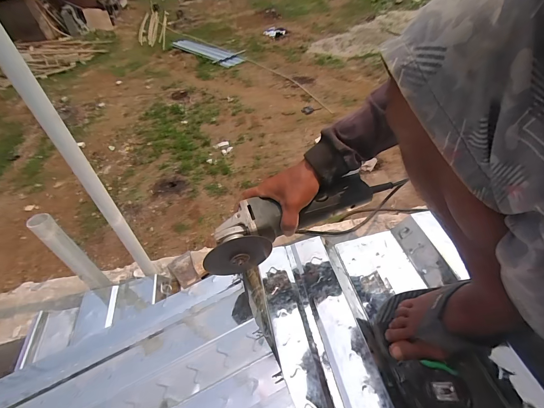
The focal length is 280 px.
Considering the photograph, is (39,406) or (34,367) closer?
(39,406)

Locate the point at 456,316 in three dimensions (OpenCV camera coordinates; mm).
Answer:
(284, 173, 424)

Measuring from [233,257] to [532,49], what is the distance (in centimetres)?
36.0

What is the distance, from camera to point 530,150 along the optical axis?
0.174 meters

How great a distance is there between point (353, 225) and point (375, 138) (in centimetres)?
28.7

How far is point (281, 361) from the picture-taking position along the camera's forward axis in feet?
1.372

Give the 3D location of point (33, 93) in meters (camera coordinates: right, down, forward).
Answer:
(-0.267, -0.124, 0.309)

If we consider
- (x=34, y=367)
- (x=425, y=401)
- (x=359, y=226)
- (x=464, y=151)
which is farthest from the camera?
(x=359, y=226)

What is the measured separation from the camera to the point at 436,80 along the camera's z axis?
0.611 ft

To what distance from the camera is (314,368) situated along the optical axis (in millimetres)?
412

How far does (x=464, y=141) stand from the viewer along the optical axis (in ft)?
0.662

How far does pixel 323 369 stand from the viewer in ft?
1.350

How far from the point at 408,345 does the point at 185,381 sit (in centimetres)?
34.1

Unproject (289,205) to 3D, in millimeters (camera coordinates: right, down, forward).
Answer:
(26, 2, 405)

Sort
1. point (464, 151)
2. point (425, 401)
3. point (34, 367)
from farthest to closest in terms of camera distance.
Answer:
point (34, 367) → point (425, 401) → point (464, 151)

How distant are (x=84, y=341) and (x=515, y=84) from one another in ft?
1.974

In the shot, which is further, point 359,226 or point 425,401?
point 359,226

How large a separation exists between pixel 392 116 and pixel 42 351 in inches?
27.03

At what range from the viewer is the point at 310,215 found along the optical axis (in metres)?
0.430

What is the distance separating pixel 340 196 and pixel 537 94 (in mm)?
282

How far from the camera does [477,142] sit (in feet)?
0.636

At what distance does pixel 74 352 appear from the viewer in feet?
1.424

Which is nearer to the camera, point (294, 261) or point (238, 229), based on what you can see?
point (238, 229)
